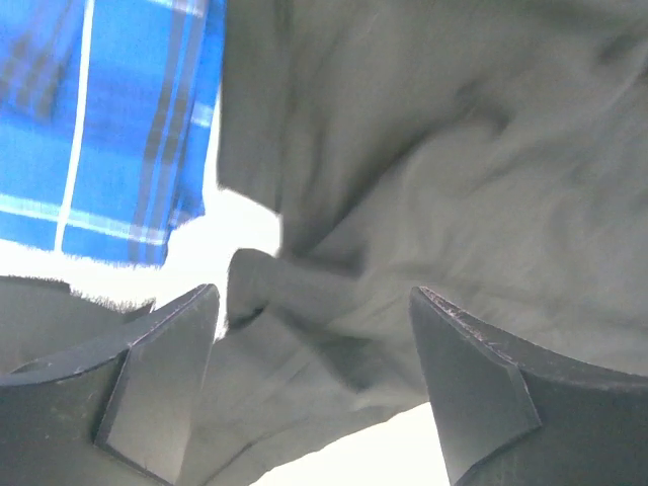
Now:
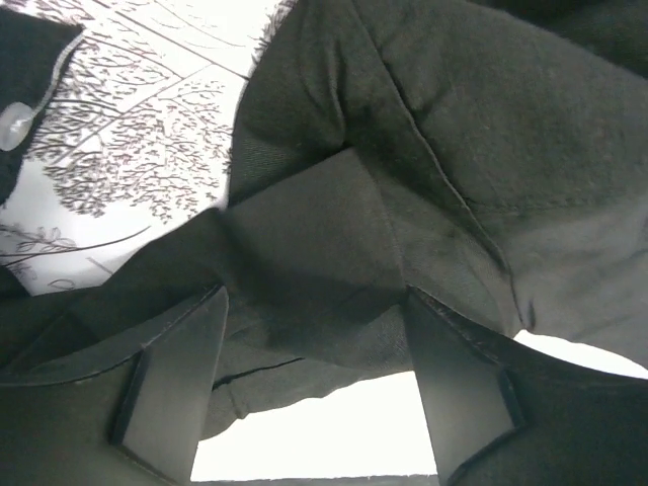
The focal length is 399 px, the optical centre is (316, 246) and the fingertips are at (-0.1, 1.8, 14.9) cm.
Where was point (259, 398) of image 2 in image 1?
[270, 458]
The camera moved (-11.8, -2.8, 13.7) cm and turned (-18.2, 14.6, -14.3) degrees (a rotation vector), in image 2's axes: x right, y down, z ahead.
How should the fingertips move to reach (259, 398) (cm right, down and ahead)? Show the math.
In image 1: (270, 458)
Lens distortion: small
Without the rotation = (270, 458) rotated by (18.2, -14.6, 14.3) degrees = (137, 296)
Shift in x = 137 − 259 = -122 px
Pixels from centre = 137 − 316 = -179 px
Depth = (focal length × move right − pixels from centre × move ahead) ÷ shift = (399 × (-11.8) − (-179) × 13.7) ÷ (-122) = (-4708.2 − (-2452.3)) ÷ (-122) = -2255.9 ÷ (-122) = 18.5 cm
Right of the camera = (x − centre x) × depth ÷ focal length = (259 − 316) × 18.5 ÷ 399 = -2.6 cm
Down from the camera = (y − centre y) × depth ÷ focal length = (398 − 246) × 18.5 ÷ 399 = 7.0 cm
From the fingertips = (right, down, depth) − fingertips = (-2.6, 7.0, 18.5) − (-0.1, 1.8, 14.9) = (-2.5, 5.2, 3.6) cm
Is that point where the fingertips would close? no
